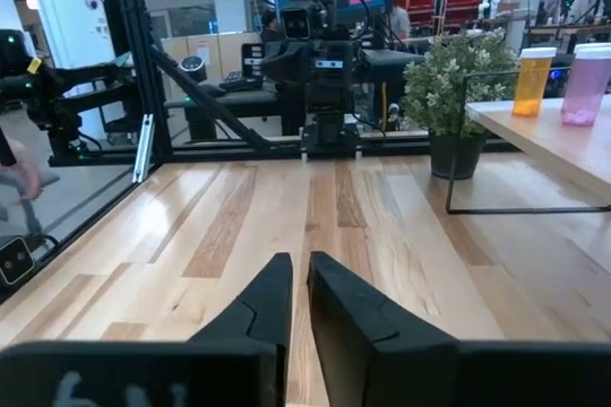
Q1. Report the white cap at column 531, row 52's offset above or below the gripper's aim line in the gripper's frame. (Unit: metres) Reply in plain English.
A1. Roughly 0.071m up.

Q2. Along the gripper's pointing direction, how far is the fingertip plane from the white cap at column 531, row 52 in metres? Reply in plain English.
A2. I'd say 0.276m.

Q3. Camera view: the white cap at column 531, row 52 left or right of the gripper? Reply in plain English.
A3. Right for the white cap at column 531, row 52.

